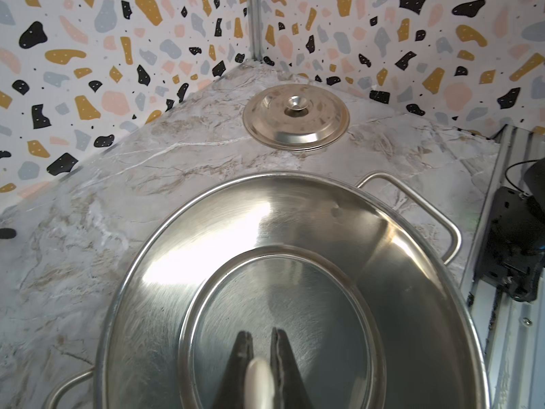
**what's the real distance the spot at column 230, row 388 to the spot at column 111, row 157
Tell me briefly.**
0.576 metres or so.

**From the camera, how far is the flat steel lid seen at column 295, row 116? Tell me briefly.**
Roughly 0.554 metres from the viewpoint.

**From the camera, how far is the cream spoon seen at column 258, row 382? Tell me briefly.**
Roughly 0.072 metres from the viewpoint.

